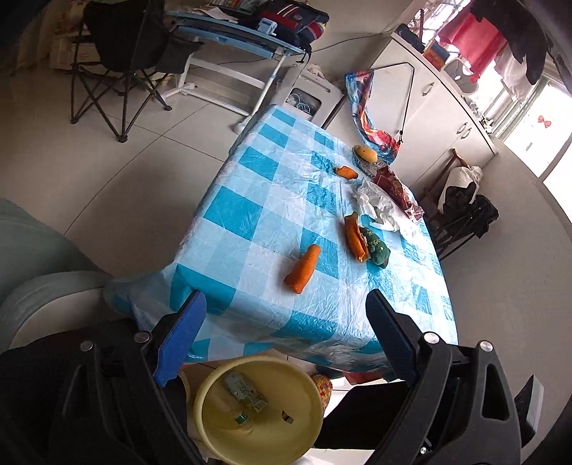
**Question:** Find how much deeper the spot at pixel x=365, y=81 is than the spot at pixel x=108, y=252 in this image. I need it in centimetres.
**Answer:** 46.5 cm

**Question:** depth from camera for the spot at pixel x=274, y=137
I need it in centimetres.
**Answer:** 37.8 cm

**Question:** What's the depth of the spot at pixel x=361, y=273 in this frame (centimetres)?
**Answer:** 27.5 cm

